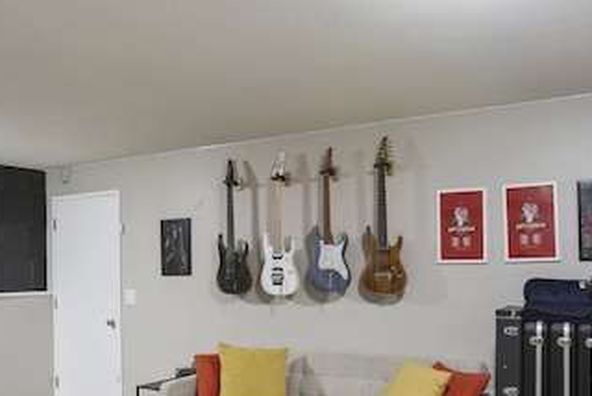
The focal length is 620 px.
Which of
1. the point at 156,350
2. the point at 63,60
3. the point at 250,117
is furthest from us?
the point at 156,350

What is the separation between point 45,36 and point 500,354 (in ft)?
9.18

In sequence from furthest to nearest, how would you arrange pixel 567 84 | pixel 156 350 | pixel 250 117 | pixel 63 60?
pixel 156 350 → pixel 250 117 → pixel 567 84 → pixel 63 60

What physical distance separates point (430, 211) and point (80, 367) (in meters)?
3.66

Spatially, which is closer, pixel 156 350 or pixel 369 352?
pixel 369 352

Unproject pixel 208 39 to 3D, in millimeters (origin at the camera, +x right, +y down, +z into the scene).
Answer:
(-385, -676, 2783)

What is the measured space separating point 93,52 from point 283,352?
237 cm

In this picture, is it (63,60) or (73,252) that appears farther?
(73,252)

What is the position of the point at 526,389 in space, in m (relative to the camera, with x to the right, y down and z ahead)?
(1.29, 1.07, 3.36)

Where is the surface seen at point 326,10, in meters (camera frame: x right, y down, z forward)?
(0.12, -0.71, 2.49)

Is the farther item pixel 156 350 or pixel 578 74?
pixel 156 350

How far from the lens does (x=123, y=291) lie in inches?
218

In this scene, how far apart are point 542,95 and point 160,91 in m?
2.23

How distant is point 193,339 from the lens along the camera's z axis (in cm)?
508

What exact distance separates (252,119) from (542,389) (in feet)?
8.10

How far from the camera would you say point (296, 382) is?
4343 millimetres

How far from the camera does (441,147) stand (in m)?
4.17

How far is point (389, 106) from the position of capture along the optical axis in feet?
13.1

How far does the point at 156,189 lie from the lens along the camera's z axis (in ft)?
17.8

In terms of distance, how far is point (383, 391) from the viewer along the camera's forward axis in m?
3.90

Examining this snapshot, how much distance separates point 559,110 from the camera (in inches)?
151

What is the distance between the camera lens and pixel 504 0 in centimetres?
244

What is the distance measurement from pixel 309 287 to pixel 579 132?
206 centimetres
